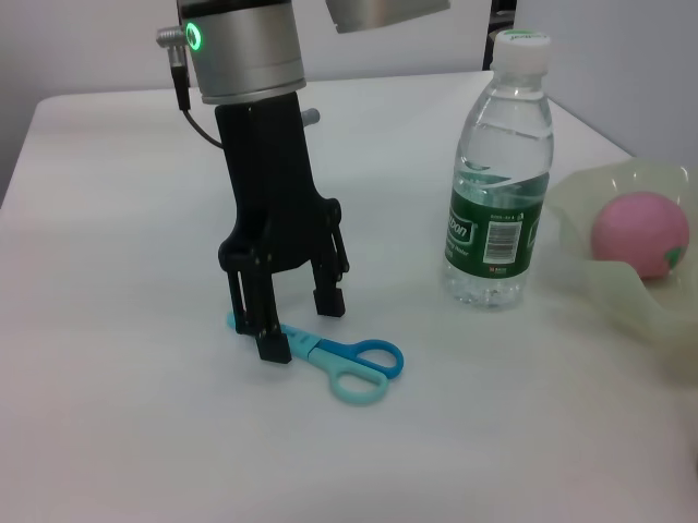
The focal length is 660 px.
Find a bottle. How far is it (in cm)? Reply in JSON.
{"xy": [505, 147], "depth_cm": 38.9}
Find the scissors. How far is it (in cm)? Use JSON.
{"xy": [338, 359], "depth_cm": 39.9}
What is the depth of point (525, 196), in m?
0.401
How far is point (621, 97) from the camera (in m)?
0.678
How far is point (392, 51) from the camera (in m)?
0.859
